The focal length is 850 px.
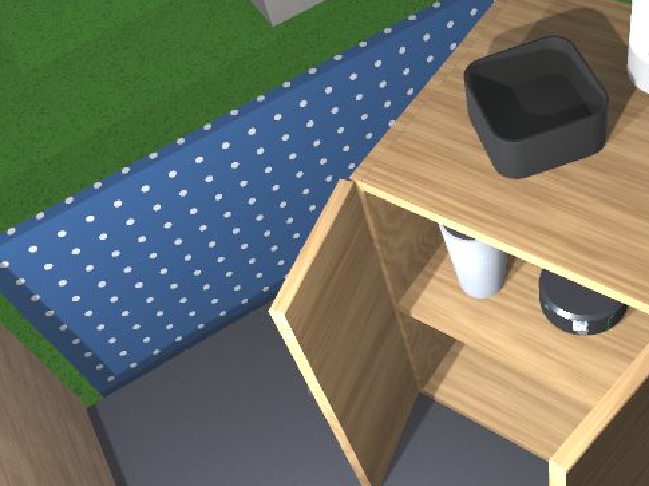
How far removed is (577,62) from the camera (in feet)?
2.276

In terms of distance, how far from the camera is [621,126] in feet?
2.260

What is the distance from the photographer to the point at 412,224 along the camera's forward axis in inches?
32.63

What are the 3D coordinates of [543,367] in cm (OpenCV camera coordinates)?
(20.8, 11.8, 79.4)

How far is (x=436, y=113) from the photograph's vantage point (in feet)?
2.440

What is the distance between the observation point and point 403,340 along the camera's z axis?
3.082ft

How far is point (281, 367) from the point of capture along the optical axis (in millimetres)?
1105

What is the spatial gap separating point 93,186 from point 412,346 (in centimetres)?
47.2

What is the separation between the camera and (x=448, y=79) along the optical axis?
0.765 m

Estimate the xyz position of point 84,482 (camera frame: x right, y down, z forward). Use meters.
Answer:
(-0.259, 0.260, 0.942)

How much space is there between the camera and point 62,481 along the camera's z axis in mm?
869

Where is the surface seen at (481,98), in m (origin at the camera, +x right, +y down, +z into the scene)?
(0.137, -0.127, 0.738)

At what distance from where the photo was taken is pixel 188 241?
124.5 cm
